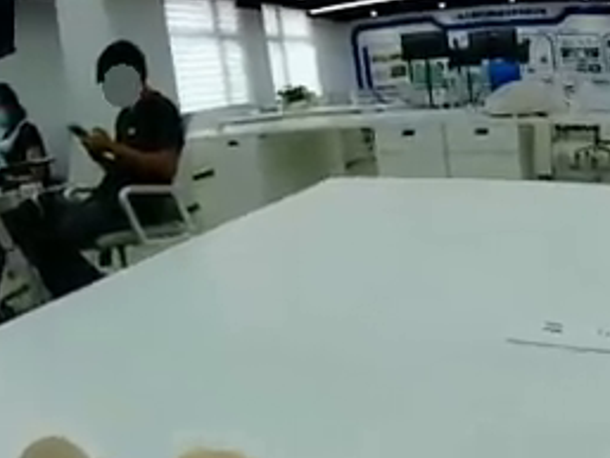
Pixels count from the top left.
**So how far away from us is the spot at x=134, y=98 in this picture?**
209.6 cm

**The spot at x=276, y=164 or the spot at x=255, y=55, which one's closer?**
The spot at x=276, y=164

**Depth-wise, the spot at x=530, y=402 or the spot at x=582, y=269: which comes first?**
The spot at x=530, y=402

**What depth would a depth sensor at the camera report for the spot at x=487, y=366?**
31.6 cm

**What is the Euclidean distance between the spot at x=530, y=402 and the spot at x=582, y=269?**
23.8 cm

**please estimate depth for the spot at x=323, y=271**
53.2 cm

